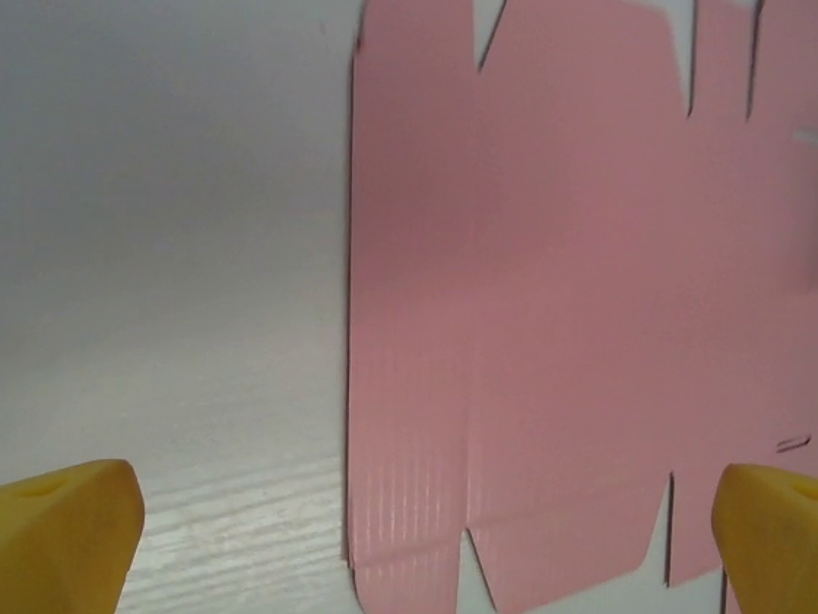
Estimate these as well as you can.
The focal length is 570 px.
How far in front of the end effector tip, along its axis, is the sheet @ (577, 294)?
About 0.108 m
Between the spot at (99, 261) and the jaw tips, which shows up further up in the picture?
The spot at (99, 261)
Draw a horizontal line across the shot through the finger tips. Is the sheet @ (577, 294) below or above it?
Above
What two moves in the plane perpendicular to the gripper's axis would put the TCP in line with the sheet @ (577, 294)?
Right by 0.049 m, then down by 0.020 m
